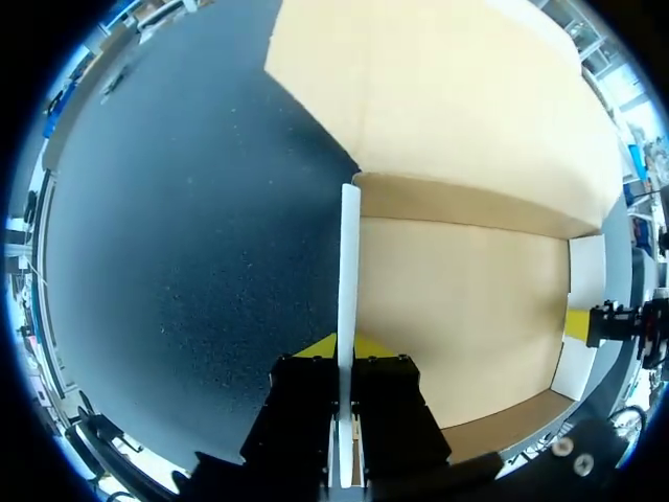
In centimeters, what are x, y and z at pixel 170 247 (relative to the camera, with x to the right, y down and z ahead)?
(-10.8, -0.7, 10.6)

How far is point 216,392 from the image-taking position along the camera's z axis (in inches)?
4.08

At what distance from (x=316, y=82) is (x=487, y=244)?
0.509 feet

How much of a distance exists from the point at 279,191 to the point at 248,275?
0.047m

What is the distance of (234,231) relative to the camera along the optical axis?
0.108m

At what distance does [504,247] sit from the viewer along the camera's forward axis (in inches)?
4.57

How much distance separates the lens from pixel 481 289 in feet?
0.374

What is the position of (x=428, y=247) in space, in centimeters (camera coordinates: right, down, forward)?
(4.7, -0.6, 11.7)

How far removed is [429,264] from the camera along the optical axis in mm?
116

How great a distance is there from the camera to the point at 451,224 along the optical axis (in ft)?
0.387

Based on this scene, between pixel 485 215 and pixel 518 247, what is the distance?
0.038 m

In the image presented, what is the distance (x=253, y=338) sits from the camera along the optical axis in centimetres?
10.6

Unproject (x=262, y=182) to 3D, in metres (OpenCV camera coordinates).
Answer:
(-0.045, -0.042, 0.110)

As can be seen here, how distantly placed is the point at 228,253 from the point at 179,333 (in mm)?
65

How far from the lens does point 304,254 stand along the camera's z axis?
109mm

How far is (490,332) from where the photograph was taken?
0.366 ft

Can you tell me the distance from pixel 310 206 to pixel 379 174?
0.131 ft

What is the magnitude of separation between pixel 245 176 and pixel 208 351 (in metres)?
0.105
